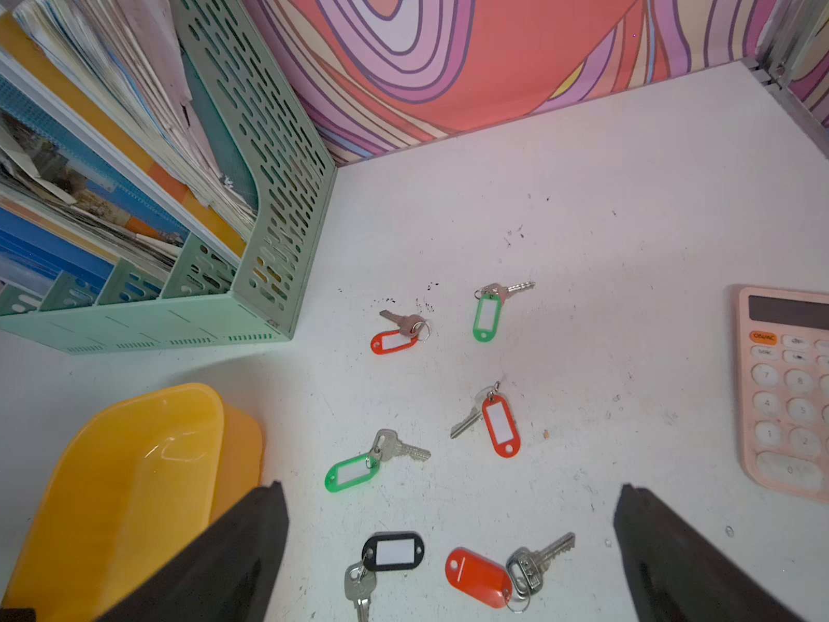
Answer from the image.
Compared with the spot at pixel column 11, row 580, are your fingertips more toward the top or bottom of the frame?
top
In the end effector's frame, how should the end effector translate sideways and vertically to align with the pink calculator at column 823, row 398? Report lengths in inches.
10 in to the right and 3 in down
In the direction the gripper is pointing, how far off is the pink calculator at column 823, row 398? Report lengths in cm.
13 cm
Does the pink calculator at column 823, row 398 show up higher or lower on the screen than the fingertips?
higher
